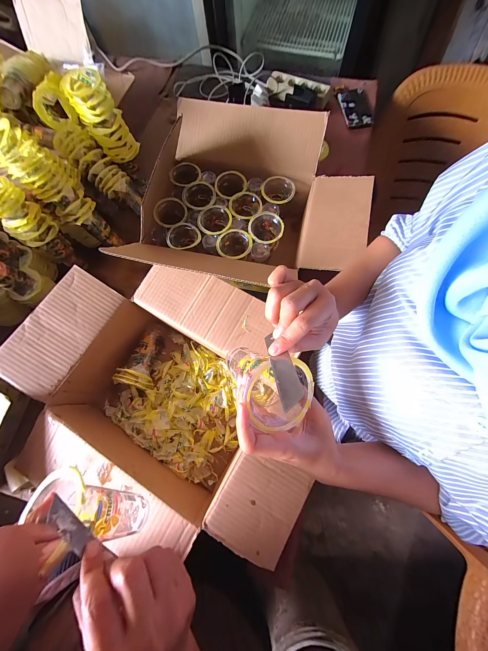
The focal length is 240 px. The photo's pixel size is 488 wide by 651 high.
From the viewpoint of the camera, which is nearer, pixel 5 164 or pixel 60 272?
pixel 5 164

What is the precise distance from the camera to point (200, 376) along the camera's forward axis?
51.0 centimetres

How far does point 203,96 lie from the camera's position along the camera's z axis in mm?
815

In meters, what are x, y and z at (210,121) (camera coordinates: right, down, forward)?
(-0.073, -0.447, 0.518)

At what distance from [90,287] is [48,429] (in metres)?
0.259

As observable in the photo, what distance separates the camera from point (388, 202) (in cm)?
105.1

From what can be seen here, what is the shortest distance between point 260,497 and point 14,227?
674 mm

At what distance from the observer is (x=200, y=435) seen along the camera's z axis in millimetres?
493

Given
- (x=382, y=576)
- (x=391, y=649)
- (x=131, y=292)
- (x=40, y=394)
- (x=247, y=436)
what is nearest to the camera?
(x=247, y=436)

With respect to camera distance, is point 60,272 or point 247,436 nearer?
point 247,436

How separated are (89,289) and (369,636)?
1.399 m

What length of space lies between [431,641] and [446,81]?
1897mm

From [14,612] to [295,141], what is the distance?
2.471 ft

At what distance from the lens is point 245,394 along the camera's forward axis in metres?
0.209

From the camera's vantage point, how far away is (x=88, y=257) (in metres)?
0.643

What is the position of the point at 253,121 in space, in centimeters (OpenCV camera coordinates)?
(2.0, -44.0, 51.0)

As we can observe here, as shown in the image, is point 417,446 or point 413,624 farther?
point 413,624

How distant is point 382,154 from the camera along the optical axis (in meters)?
0.916

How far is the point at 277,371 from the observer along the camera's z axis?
0.632 ft

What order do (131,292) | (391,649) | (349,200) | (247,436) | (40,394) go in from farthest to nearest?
(391,649) > (131,292) > (349,200) > (40,394) > (247,436)

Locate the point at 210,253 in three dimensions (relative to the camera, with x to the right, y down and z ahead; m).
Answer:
(-0.070, -0.151, 0.500)

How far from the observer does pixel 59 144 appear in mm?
539

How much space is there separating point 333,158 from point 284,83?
27.9 centimetres
